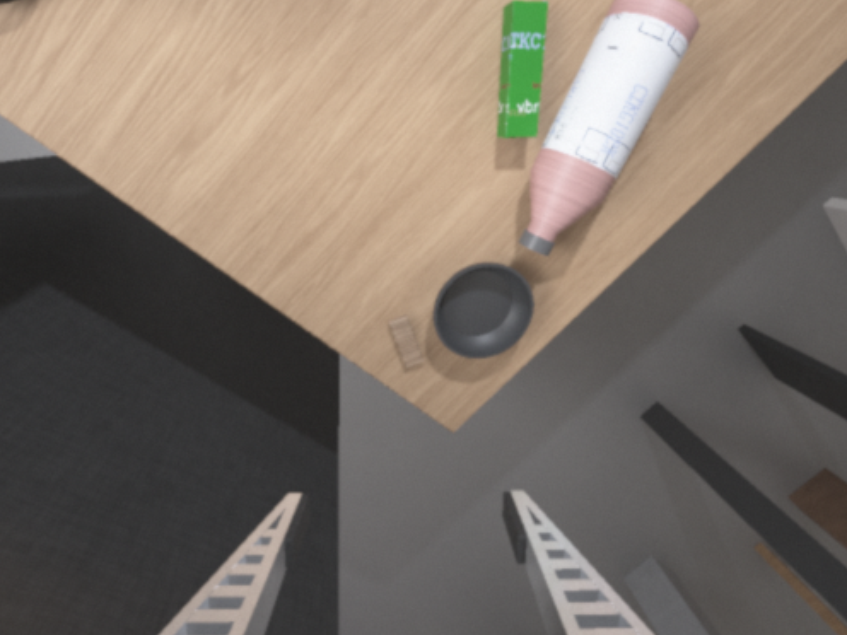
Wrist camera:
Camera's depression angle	63 degrees
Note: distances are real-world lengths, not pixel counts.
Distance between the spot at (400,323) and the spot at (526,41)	0.263 m
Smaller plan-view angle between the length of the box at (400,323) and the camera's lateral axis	73 degrees
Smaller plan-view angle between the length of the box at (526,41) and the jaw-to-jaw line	89 degrees
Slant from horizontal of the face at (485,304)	0 degrees
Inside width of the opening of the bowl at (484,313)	0.093 m
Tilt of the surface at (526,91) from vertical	90 degrees
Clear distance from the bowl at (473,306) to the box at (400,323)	0.025 m
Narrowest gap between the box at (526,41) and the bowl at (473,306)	0.108 m
